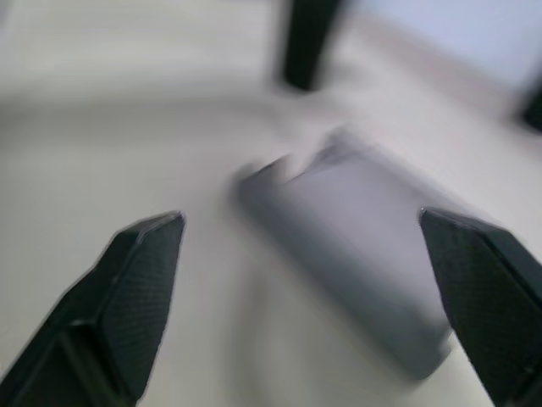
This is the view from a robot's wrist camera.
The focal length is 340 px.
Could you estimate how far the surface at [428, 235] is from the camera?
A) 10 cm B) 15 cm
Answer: A) 10 cm
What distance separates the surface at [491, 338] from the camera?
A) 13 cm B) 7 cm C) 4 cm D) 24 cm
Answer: B) 7 cm
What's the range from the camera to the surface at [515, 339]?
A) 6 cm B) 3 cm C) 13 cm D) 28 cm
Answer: A) 6 cm
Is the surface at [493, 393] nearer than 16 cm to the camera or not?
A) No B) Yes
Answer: B) Yes
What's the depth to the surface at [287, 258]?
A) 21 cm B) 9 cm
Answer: A) 21 cm
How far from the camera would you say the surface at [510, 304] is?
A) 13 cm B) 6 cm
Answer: B) 6 cm
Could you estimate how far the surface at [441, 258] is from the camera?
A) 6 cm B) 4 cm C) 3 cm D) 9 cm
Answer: D) 9 cm
